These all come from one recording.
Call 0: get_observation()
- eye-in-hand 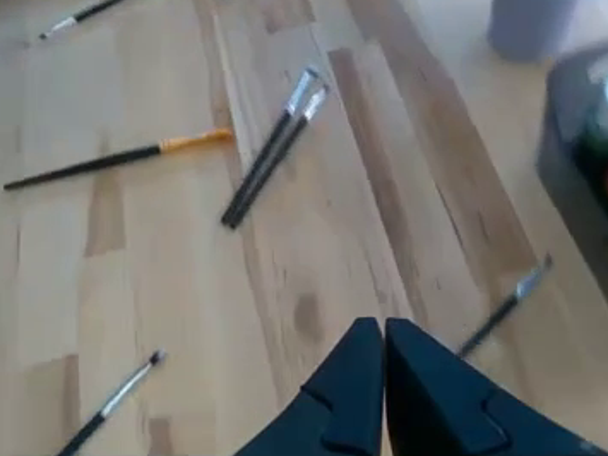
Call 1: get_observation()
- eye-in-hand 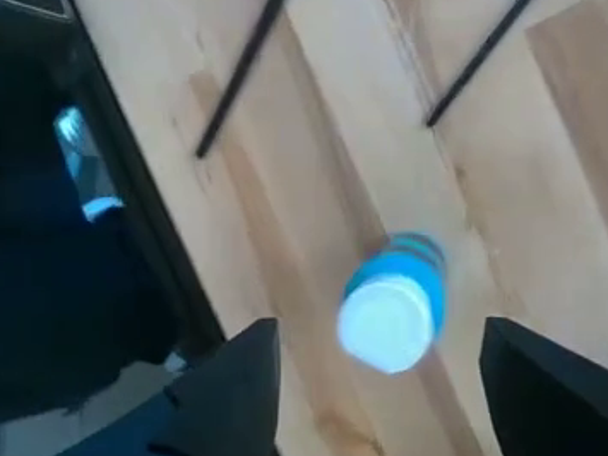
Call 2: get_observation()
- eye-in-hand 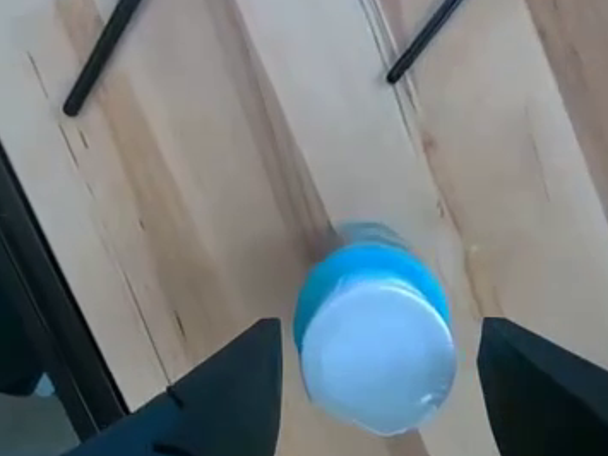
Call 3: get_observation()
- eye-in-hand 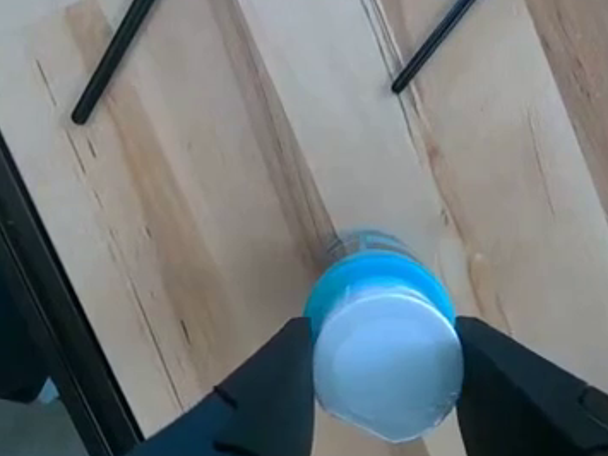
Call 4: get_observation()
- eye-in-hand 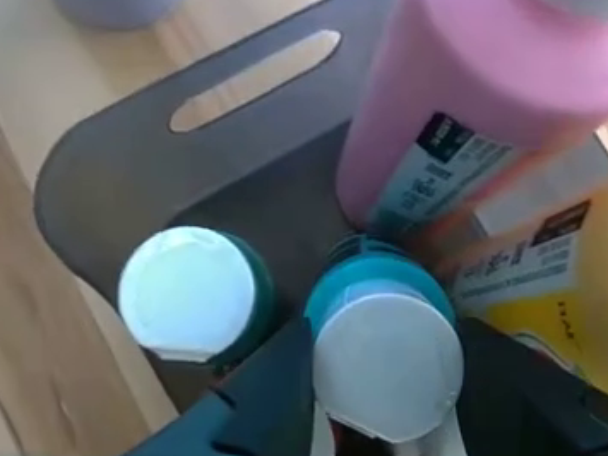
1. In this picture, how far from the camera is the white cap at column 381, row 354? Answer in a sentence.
The camera is 9.5 centimeters from the white cap at column 381, row 354.
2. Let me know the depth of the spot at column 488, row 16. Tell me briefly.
Maybe 8.3 centimeters.
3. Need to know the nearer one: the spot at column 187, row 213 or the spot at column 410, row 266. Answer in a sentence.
The spot at column 410, row 266 is closer to the camera.
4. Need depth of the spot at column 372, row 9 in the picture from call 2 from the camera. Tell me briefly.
18.4 centimeters from the camera.
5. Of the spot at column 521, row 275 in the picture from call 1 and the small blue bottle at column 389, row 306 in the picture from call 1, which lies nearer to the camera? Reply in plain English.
The small blue bottle at column 389, row 306 in the picture from call 1, by the look of it.
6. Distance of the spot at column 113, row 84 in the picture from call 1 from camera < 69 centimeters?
Yes
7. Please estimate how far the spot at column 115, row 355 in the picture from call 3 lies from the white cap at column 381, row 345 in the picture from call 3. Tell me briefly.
They're about 13.6 centimeters apart.
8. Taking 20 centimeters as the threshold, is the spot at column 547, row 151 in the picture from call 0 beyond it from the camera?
Yes
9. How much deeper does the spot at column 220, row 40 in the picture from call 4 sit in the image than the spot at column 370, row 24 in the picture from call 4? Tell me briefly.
I'd say 6.6 centimeters.
